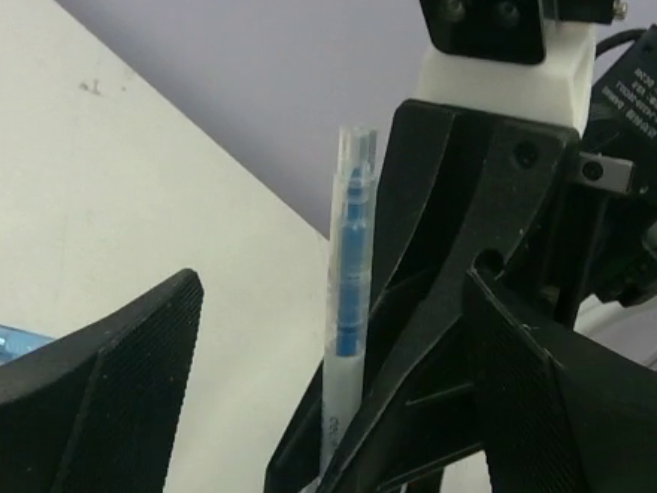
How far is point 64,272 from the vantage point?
0.50 meters

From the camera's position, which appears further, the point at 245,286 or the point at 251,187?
the point at 251,187

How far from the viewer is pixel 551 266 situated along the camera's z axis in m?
0.18

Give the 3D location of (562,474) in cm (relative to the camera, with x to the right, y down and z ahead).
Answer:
(3.2, 3.1, 7.8)

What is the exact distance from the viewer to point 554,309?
18.7 centimetres

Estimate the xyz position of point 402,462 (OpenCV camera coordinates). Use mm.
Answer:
(21, 61, 166)

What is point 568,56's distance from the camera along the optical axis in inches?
6.86

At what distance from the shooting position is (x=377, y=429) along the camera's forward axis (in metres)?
0.15

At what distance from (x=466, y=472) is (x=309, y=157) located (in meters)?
0.43

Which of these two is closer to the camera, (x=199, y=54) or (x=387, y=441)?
(x=387, y=441)

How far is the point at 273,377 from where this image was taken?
553 millimetres

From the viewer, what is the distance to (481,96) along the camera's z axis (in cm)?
18.9

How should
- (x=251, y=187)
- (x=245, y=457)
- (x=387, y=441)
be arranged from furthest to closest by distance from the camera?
1. (x=251, y=187)
2. (x=245, y=457)
3. (x=387, y=441)

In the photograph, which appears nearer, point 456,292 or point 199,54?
point 456,292

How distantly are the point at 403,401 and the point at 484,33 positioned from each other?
0.372 feet

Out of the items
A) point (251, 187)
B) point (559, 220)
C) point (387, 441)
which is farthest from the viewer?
point (251, 187)

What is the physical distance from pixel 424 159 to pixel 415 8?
0.55 metres

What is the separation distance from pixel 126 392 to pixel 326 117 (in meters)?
0.68

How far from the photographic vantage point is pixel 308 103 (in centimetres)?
75.1

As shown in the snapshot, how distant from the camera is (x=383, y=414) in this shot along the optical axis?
0.15 metres

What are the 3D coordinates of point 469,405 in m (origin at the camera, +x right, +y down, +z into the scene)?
(0.045, 0.051, 0.186)

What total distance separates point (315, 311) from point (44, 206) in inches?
11.49

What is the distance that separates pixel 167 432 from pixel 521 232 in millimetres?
101
